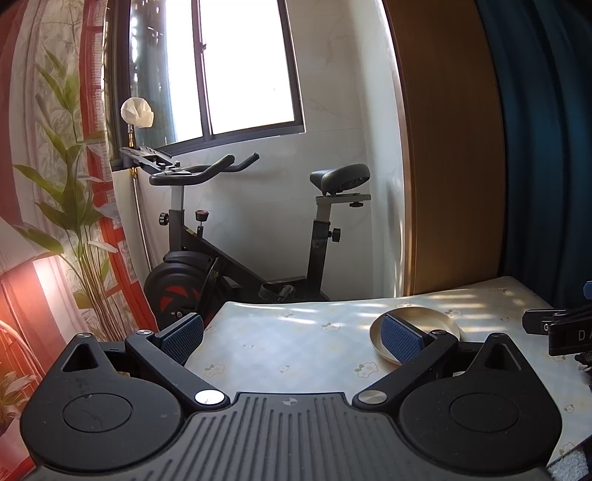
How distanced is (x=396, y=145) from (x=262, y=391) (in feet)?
2.381

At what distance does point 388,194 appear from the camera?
915mm

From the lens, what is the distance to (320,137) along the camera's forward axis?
1.174 metres

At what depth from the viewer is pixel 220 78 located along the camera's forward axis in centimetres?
122.0

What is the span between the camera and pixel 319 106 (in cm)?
112.2

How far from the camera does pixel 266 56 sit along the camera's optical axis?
1.161m

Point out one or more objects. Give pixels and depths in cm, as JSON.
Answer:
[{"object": "plant", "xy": [70, 207], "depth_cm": 55.6}, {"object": "plate", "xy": [426, 321], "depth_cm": 56.7}]

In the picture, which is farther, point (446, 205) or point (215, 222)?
point (215, 222)

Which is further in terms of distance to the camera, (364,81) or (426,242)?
(364,81)

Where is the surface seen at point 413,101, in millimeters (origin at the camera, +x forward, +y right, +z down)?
(560, 300, -365)

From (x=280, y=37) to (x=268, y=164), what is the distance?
2.317ft

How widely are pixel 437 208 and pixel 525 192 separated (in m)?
0.307

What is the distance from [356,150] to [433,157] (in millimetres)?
617

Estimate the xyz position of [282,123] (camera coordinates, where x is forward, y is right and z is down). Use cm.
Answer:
(129.1, -4.2, -63.7)

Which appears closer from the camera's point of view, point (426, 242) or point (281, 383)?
point (281, 383)

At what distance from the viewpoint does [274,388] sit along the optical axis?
46.7 centimetres

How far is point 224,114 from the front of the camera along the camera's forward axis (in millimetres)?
1303

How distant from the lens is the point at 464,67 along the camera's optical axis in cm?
50.2
